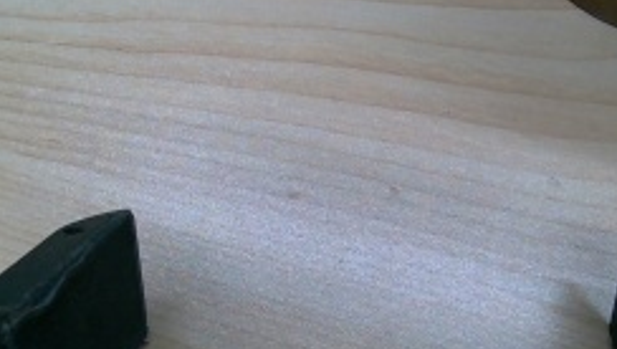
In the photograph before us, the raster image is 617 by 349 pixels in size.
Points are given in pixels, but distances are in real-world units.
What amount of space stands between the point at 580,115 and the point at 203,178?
3.27 inches

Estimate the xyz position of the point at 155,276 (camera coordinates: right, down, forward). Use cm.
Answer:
(-2.9, 1.9, 10.4)

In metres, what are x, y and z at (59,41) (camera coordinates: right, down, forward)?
(-0.059, -0.031, 0.136)

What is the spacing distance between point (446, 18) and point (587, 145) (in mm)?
46

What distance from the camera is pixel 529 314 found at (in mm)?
97

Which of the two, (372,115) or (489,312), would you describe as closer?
(489,312)

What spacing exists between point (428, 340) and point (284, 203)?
0.127 feet

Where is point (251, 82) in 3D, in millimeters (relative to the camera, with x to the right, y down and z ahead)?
(-13, -21, 128)

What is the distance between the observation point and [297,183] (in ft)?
0.37

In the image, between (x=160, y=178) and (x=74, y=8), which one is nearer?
(x=160, y=178)

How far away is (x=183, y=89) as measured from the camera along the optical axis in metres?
0.13

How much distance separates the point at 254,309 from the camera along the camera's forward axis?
0.10 meters

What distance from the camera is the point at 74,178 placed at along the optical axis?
0.379ft

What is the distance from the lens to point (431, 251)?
0.10 m

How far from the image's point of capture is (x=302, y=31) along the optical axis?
13.6cm

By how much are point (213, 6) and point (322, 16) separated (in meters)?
0.03

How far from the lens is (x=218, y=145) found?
0.390 ft

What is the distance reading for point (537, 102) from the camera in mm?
123

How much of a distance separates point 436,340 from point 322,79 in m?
0.06

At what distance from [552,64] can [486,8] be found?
0.02 metres

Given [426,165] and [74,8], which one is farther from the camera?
[74,8]
